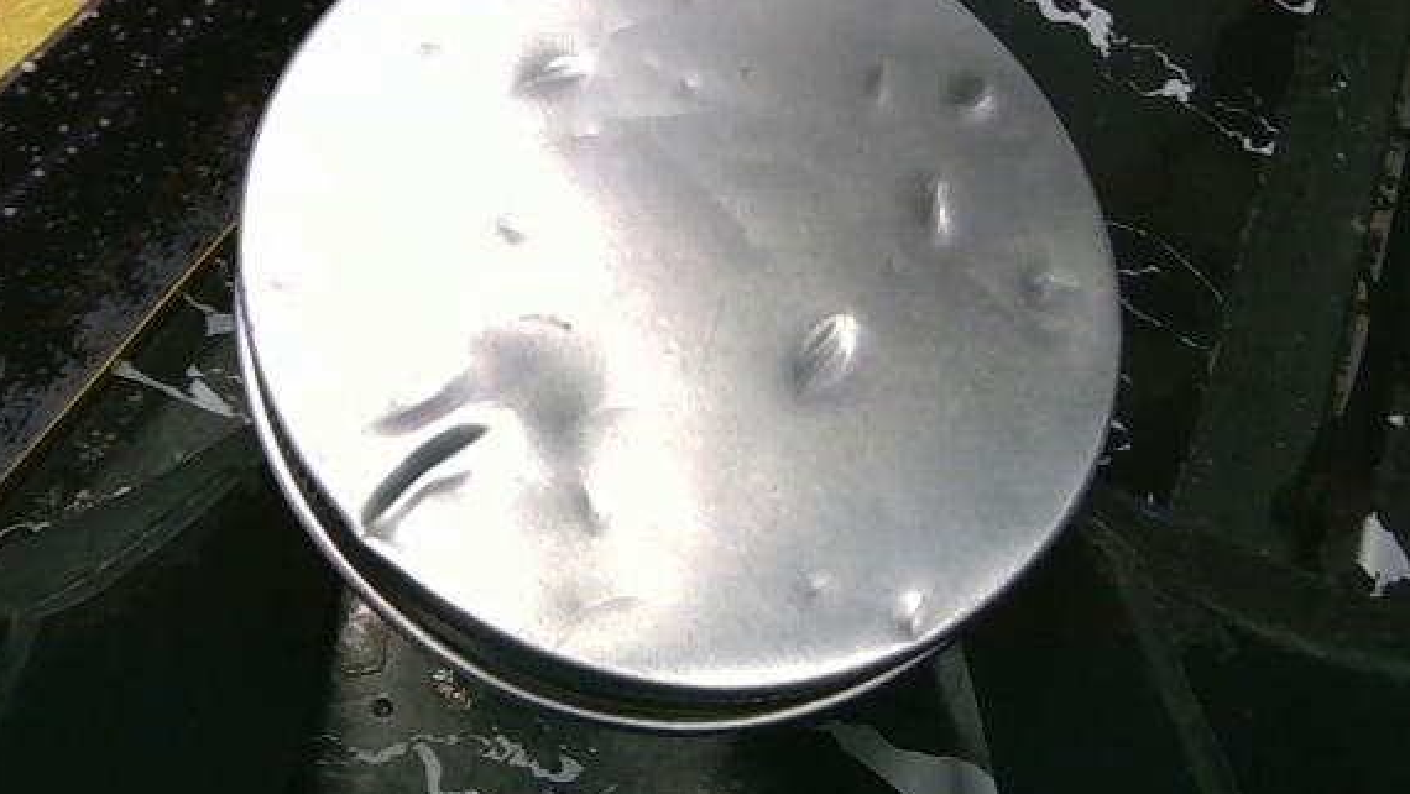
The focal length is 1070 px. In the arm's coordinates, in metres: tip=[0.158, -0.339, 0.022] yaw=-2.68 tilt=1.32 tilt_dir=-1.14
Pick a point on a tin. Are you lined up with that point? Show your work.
Tin: at (681, 268)
Where the gripper would land, going straight down: (641, 429)
Offset right in the image: about -0.004 m
Offset up in the image: about -0.006 m (measured parallel to the ground, though from here the point appears above the landing spot)
Image right, in the arm's axes = (cos(yaw), sin(yaw)) = (cos(-2.68), sin(-2.68)) = (-0.895, -0.445)
Image up, in the arm's axes = (-sin(yaw), cos(yaw)) = (0.445, -0.895)
Move = offset right * image right + offset up * image up = -0.004 * (-0.895, -0.445) + (-0.006) * (0.445, -0.895) = (0.001, 0.007) m
Target = tip + move = (0.158, -0.339) + (0.001, 0.007) = (0.159, -0.332) m
Length of the move = sqrt(0.001^2 + 0.007^2) = 0.007 m
Lined up (within 0.02 m)? 0.007 < 0.02, so yes
